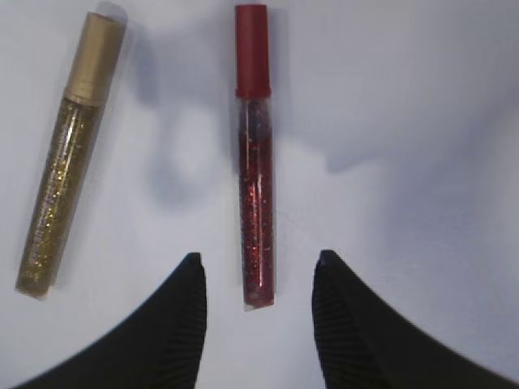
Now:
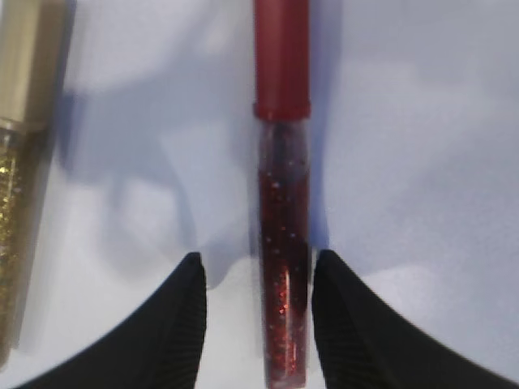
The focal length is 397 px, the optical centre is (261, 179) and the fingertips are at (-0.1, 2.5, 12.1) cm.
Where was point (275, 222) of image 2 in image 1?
[250, 166]
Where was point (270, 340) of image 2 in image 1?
[247, 259]
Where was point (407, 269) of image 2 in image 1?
[346, 213]
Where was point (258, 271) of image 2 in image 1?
[238, 205]
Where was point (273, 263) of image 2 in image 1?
[249, 198]
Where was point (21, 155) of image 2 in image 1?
[84, 122]
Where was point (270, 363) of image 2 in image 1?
[247, 278]
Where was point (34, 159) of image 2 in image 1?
[91, 126]
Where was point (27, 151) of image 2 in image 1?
[88, 120]
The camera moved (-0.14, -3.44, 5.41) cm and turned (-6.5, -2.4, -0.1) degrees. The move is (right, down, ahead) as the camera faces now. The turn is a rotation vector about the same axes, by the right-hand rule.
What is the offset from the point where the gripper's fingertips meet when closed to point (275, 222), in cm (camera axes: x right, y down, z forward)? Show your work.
Match in image 1: (250, 166)
Lens distortion: small
With the camera's turn undone = (250, 166) rotated by (6.5, 2.4, 0.1) degrees = (267, 121)
Disparity in y = 121 - 222 = -101 px
Pixels from centre = 121 - 179 = -58 px
Depth = (focal length × move down - pixels from centre × move ahead) / disparity = (397 × (-3.44) - (-58) × 5.41) / (-101) = (-1365.68 - (-313.78)) / (-101) = -1051.9 / (-101) = 10.4 cm
Right of the camera = (x - centre x) × depth / focal length = (275 - 261) × 10.4 / 397 = 0.4 cm
Down from the camera = (y - centre y) × depth / focal length = (222 - 179) × 10.4 / 397 = 1.1 cm
From the fingertips = (right, down, depth) - fingertips = (0.4, 1.1, 10.4) - (-0.1, 2.5, 12.1) = (0.5, -1.4, -1.7) cm
Between the fingers? no
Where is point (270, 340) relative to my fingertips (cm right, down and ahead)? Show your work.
Match in image 1: (247, 259)
Lens distortion: small
With the camera's turn undone = (247, 259) rotated by (6.5, 2.4, 0.1) degrees = (264, 213)
Disparity in y = 213 - 340 = -127 px
Pixels from centre = 213 - 179 = 34 px
Depth = (focal length × move down - pixels from centre × move ahead) / disparity = (397 × (-3.44) - 34 × 5.41) / (-127) = (-1365.68 - 183.94) / (-127) = -1549.62 / (-127) = 12.2 cm
Right of the camera = (x - centre x) × depth / focal length = (270 - 261) × 12.2 / 397 = 0.3 cm
Down from the camera = (y - centre y) × depth / focal length = (340 - 179) × 12.2 / 397 = 4.9 cm
From the fingertips = (right, down, depth) - fingertips = (0.3, 4.9, 12.2) - (-0.1, 2.5, 12.1) = (0.4, 2.4, 0.1) cm
Between the fingers? no
